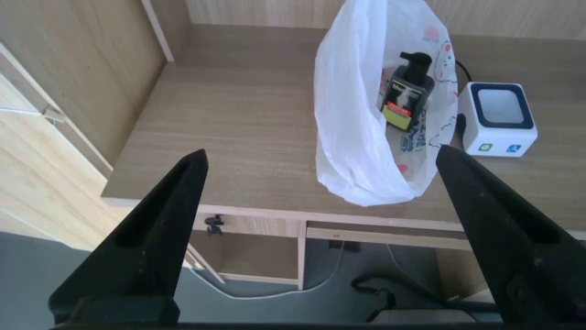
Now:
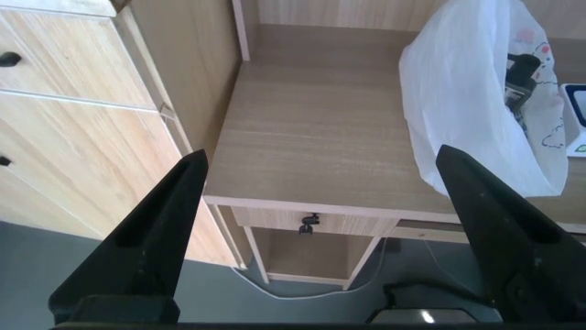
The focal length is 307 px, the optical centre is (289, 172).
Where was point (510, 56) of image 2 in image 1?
[404, 55]
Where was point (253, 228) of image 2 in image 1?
hidden
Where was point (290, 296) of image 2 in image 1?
[246, 296]
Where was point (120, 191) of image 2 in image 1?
[46, 192]
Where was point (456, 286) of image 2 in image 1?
[413, 285]
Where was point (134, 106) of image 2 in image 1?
[16, 109]
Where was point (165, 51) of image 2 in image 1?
[40, 54]
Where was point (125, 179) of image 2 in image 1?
[46, 180]
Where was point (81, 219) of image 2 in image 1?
[26, 220]
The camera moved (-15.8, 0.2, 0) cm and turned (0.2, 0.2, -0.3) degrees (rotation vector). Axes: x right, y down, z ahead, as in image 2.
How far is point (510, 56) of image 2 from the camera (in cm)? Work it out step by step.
In image 1: (404, 55)
Lens distortion: small
Corrected for the turn = (404, 55) rotated by (-0.2, -0.2, 0.3) degrees = (403, 57)
Parallax in x = 403 - 510 = -107 px
Pixels from centre = 403 - 289 = 114 px
Depth = (focal length × move right - pixels from centre × move ahead) / parallax = (307 × (-15.8) - 114 × 0) / (-107) = (-4850.6 - 0) / (-107) = -4850.6 / (-107) = 45.3 cm
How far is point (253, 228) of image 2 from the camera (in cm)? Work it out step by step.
In image 1: hidden, so can't triangulate
Estimated depth ≈ 67.4 cm
